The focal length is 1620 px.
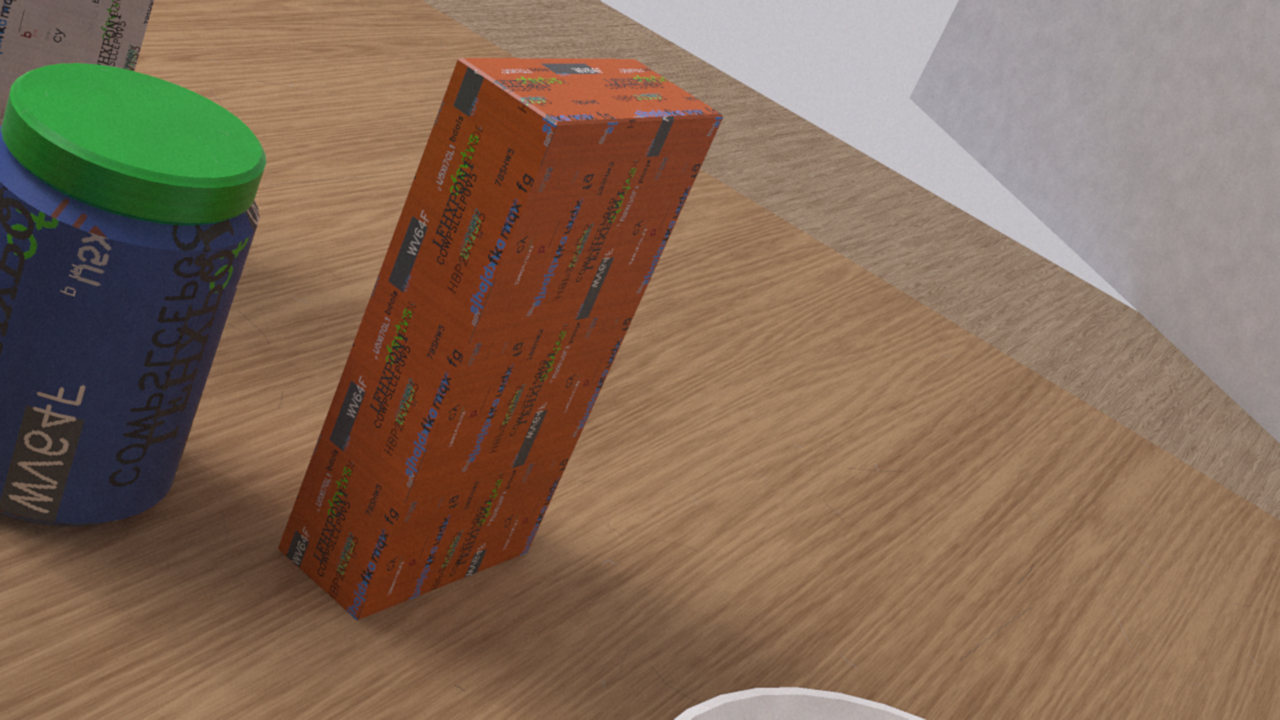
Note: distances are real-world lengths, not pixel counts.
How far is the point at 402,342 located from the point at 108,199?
91mm

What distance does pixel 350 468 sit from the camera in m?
0.49

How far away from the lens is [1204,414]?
400.2 centimetres

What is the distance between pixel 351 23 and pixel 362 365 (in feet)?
1.84

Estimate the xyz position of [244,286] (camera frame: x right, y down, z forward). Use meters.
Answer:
(-0.160, -0.030, 0.653)

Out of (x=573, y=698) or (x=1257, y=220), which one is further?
(x=1257, y=220)

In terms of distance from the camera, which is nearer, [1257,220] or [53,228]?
[53,228]

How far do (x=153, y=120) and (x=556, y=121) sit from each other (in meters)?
0.12

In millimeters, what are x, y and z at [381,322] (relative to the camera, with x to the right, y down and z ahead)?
(-76, -11, 473)

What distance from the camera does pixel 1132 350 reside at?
4220 mm

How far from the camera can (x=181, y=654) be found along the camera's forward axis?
1.493 feet

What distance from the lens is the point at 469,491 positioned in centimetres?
50.6

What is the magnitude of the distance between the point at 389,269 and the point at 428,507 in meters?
0.07

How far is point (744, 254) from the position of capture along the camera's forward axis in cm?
91.4

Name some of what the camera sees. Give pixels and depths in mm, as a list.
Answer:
- jar [112, 283]: 438 mm

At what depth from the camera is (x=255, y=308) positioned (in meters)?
0.64

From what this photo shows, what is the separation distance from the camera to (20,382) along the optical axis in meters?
0.45

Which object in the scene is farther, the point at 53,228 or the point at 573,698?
the point at 573,698
